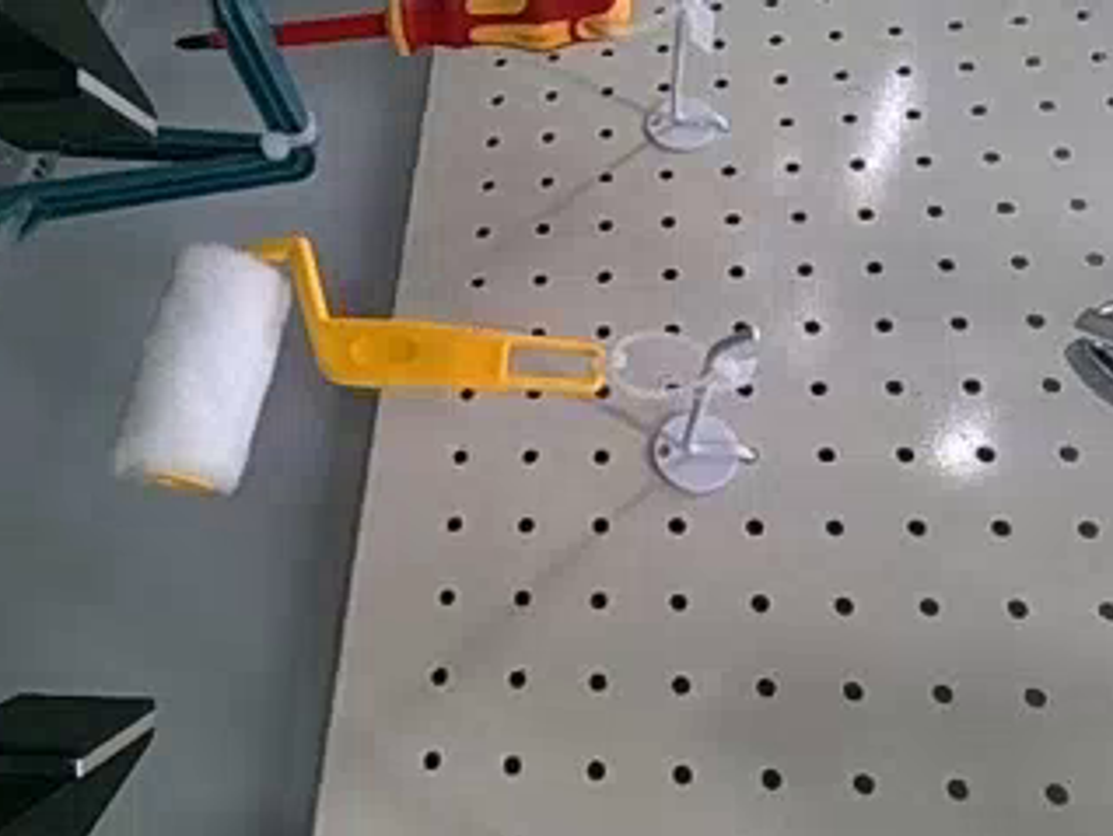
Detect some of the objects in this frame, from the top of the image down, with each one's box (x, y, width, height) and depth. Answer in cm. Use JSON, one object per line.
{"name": "white plastic hook", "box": [644, 0, 88, 150], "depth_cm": 36.8}
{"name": "white plastic hook", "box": [609, 325, 151, 172], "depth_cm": 29.5}

